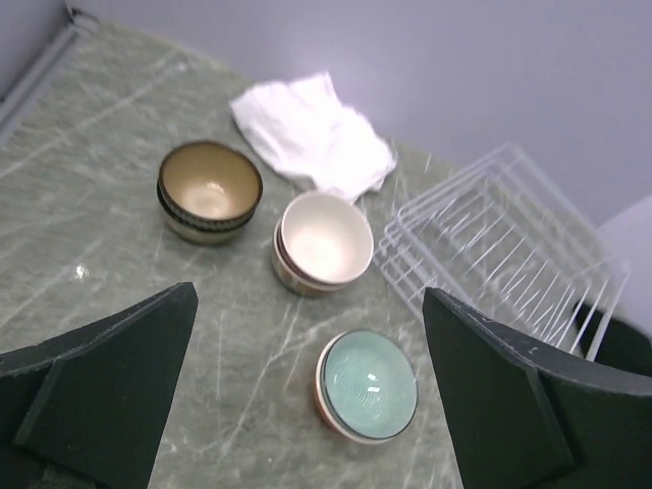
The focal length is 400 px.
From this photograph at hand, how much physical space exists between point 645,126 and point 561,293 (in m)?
0.352

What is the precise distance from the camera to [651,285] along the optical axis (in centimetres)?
83.7

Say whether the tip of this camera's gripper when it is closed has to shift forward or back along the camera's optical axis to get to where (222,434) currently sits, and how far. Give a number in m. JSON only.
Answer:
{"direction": "forward", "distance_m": 0.242}

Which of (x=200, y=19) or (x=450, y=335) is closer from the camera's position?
(x=450, y=335)

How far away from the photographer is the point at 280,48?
26.03 inches

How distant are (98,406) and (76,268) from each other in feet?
1.267

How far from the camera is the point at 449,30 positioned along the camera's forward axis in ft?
2.045

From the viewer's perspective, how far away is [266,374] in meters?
0.441

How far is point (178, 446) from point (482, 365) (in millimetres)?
363

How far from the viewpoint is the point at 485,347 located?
0.303 ft

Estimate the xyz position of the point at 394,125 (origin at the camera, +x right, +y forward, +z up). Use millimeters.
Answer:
(137, 776, 236)

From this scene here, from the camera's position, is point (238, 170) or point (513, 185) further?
point (513, 185)

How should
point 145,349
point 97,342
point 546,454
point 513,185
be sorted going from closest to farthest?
point 546,454 < point 97,342 < point 145,349 < point 513,185

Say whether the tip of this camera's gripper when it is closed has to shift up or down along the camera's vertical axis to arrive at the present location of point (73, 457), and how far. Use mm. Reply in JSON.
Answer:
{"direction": "down", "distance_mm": 25}

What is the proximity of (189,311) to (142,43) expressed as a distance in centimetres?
64.1

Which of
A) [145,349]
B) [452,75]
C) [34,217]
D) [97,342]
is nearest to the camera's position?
[97,342]

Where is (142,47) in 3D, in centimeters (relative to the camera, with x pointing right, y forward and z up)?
(-28.7, 62.2, 31.4)

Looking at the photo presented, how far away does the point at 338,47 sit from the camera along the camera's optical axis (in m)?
0.656

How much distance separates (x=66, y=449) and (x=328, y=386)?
0.345 m

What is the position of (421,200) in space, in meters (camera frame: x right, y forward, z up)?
(0.176, 0.727, 0.085)

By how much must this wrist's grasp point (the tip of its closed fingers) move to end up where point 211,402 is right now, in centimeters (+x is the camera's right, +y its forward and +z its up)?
(-10.9, 25.3, -14.0)

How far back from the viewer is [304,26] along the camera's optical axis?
632 millimetres

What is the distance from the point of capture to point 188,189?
1.547 ft

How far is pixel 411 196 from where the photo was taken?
2.367ft

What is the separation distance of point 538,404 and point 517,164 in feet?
2.873

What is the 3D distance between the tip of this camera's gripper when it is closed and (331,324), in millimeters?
370
